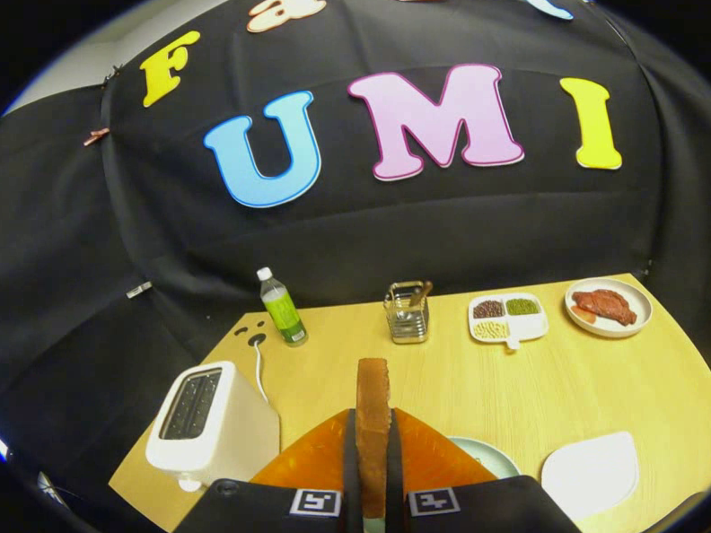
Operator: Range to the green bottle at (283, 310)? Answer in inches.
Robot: It's about 24.6 inches away.
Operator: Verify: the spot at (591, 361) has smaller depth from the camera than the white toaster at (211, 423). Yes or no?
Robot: no
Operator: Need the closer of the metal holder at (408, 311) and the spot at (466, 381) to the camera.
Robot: It's the spot at (466, 381).
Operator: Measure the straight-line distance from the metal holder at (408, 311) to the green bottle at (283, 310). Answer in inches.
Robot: Best guess: 10.7 inches.
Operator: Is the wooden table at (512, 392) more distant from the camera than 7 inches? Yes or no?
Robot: yes
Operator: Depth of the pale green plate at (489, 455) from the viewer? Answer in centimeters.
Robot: Approximately 26.1 centimeters.
